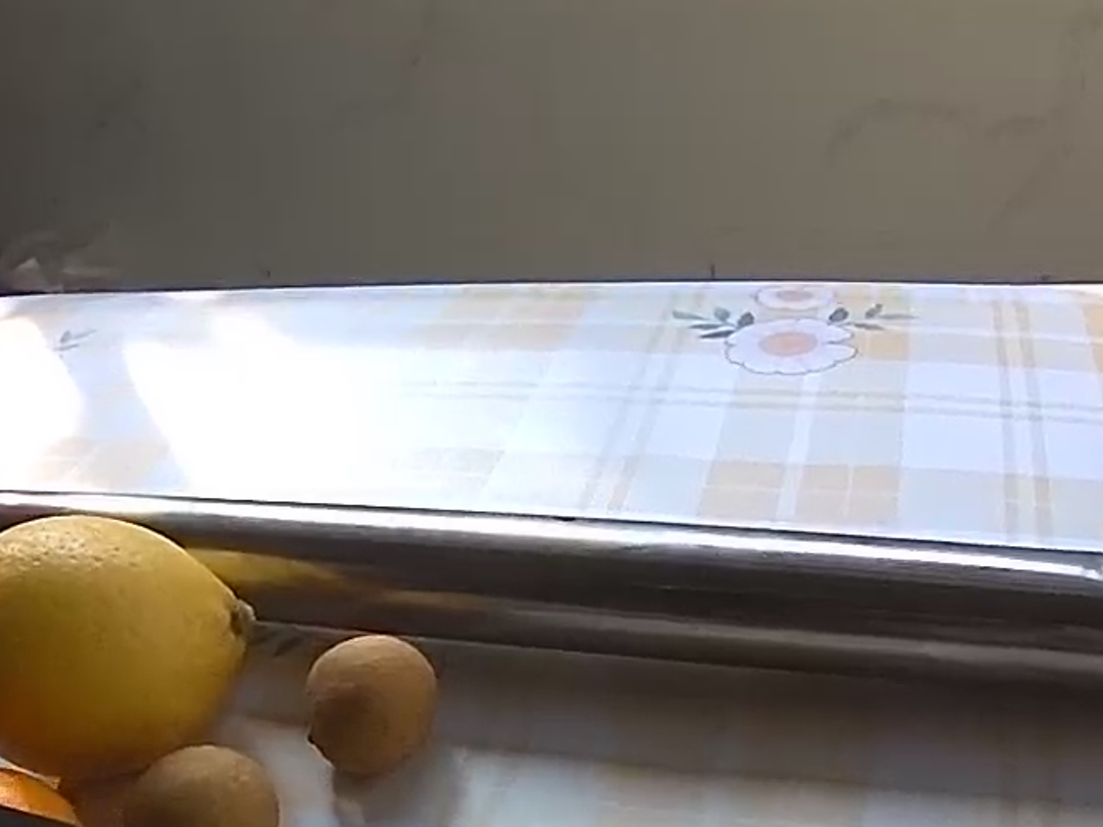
> How much jaw opening does the small brown fruit at pixel (374, 683) require?
25mm
> From the small brown fruit at pixel (374, 683), how far is the yellow-green fruit at pixel (88, 645)?
55mm
